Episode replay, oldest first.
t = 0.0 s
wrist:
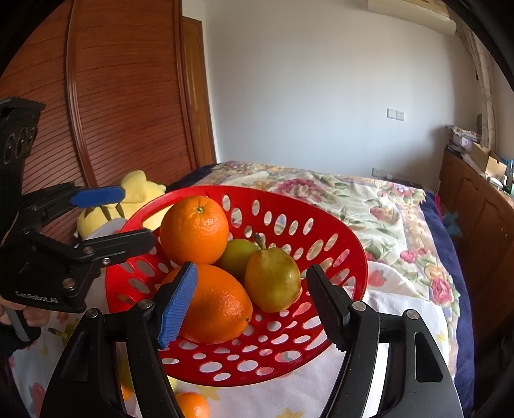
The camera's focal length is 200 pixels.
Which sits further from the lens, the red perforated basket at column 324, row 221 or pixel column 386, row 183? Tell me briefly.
Pixel column 386, row 183, by depth.
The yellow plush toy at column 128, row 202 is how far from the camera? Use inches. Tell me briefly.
Depth: 24.3 in.
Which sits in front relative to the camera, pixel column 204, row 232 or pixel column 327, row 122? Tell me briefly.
Closer: pixel column 204, row 232
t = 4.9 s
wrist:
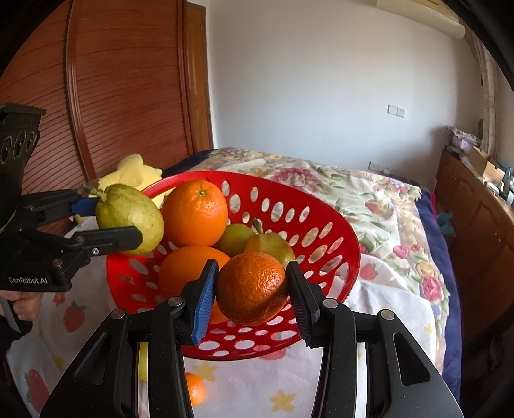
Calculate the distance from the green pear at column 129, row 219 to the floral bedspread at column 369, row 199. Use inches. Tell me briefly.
39.0 in
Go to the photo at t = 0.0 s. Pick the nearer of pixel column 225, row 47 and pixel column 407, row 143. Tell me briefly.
Pixel column 407, row 143, by the look of it.
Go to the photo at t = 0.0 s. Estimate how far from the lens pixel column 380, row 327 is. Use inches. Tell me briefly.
About 2.2 in from the camera.
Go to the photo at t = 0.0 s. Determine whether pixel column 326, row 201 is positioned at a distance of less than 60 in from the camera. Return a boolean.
True
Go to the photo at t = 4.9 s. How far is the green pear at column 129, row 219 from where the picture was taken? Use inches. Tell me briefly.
I'd estimate 5.0 in.
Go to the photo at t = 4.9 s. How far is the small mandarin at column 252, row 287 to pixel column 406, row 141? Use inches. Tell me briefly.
~78.6 in
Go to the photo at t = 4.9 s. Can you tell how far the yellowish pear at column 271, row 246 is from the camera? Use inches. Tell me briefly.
It's roughly 7.8 in from the lens.
